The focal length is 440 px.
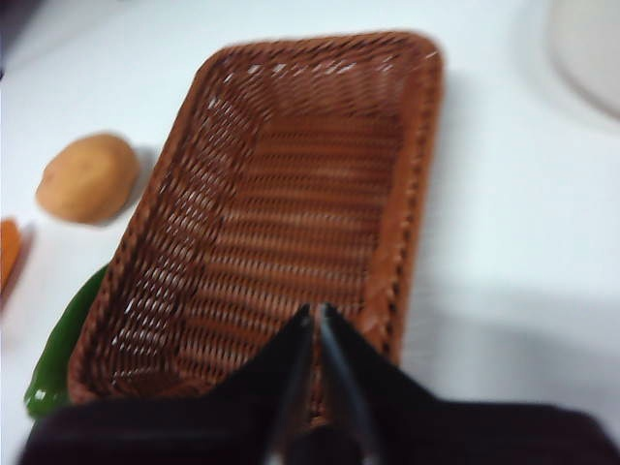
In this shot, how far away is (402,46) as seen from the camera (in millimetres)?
303

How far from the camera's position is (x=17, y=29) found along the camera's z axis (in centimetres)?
62.4

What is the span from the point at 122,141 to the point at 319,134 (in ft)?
0.56

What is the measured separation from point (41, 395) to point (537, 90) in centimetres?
40.4

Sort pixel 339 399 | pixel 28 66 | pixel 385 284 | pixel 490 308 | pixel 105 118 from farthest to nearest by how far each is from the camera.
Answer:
pixel 28 66, pixel 105 118, pixel 490 308, pixel 385 284, pixel 339 399

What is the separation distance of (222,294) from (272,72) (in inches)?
7.18

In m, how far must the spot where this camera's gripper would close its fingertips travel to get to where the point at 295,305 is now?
0.17

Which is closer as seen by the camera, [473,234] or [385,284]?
[385,284]

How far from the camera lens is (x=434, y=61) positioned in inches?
11.17

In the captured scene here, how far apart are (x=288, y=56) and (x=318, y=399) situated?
252 millimetres

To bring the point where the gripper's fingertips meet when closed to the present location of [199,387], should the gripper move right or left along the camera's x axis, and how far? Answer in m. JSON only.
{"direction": "left", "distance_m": 0.076}

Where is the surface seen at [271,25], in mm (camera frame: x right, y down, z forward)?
(-49, -218, 465)

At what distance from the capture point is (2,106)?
1.778 feet

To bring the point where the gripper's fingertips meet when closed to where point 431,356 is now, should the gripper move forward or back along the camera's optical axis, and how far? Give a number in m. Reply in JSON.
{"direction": "forward", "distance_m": 0.148}

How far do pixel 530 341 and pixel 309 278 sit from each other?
141mm

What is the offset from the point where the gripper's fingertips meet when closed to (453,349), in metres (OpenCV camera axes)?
(0.083, 0.043, 0.146)

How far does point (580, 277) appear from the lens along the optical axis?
0.27m

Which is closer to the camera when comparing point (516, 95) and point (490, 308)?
point (490, 308)

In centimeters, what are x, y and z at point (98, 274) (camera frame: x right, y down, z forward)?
(-15.9, 3.2, 31.8)

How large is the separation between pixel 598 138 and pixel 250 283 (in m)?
0.26

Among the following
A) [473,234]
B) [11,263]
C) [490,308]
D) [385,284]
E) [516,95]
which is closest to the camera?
[385,284]

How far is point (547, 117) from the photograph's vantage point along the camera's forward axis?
32.2 cm

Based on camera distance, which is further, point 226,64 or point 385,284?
point 226,64

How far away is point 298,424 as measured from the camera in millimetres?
107

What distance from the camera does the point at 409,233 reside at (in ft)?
0.78

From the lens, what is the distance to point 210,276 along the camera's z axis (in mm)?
320

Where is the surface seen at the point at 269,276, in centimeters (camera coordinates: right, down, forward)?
(-3.4, 3.2, 30.7)
